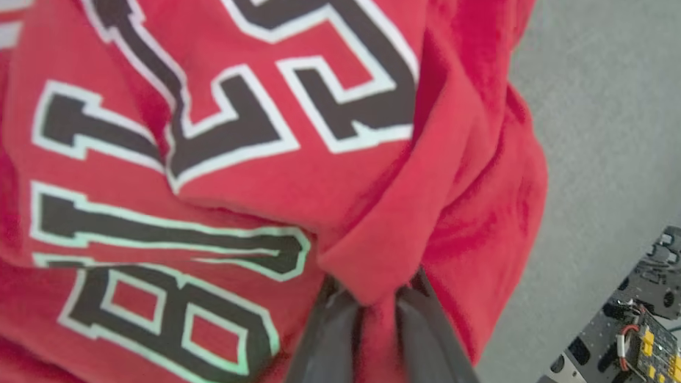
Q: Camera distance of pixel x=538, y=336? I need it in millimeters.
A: 198 mm.
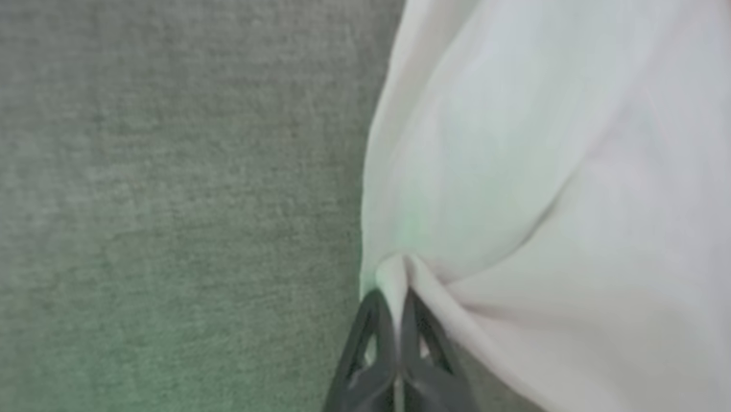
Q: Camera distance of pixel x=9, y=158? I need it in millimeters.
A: 93 mm.
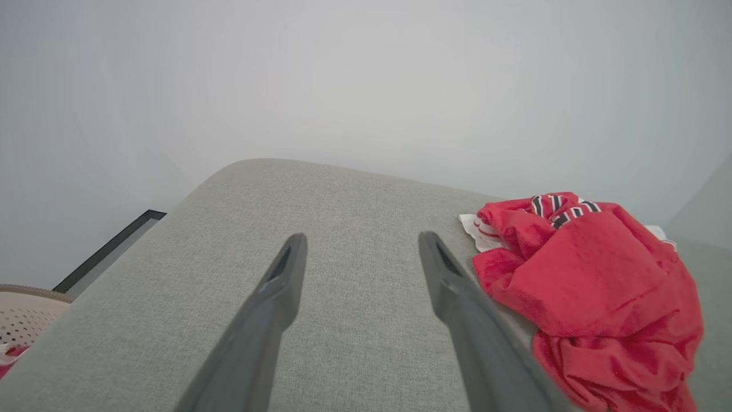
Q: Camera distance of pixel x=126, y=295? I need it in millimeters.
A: 237 mm.
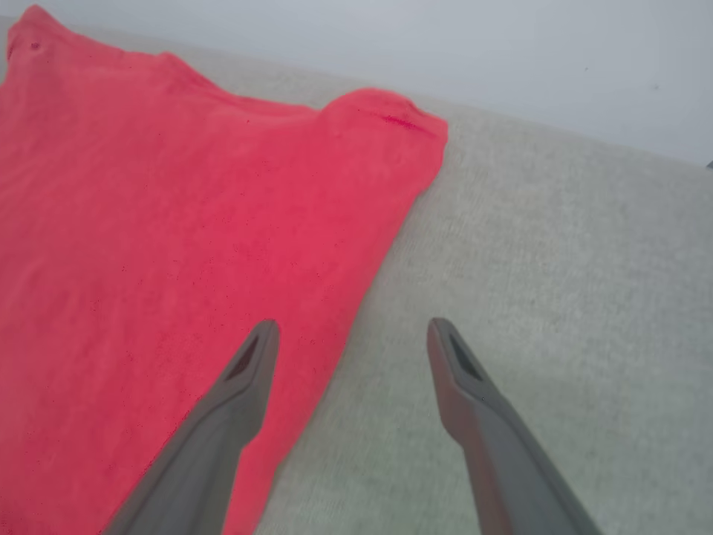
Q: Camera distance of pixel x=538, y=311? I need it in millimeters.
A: 198 mm.
